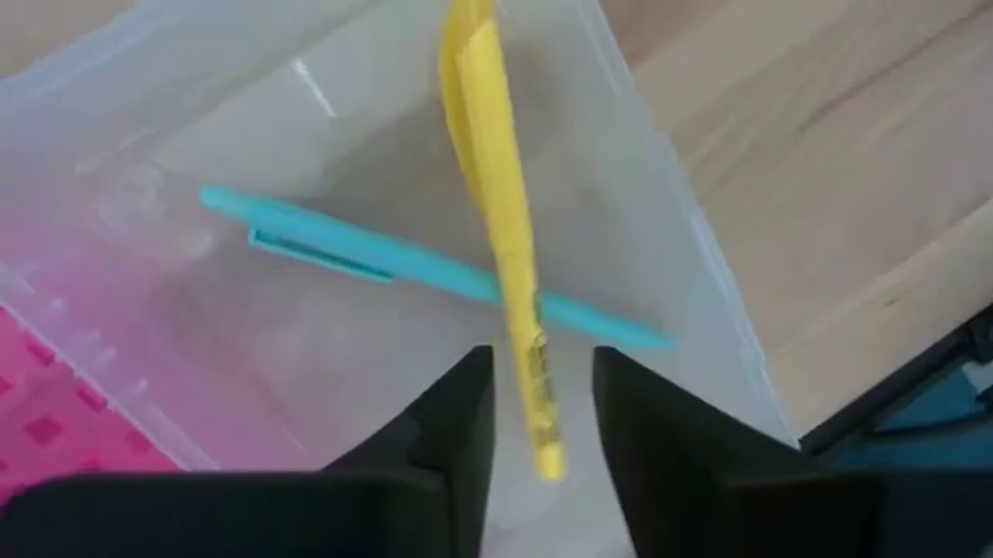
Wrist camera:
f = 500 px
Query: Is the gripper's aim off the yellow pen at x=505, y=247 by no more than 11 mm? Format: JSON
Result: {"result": false}
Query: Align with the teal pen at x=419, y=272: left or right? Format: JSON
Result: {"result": "left"}
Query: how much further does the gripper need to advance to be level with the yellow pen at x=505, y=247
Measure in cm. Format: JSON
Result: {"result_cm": 2.0}
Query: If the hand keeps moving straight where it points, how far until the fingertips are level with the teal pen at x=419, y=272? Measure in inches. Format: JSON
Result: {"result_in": 1.5}
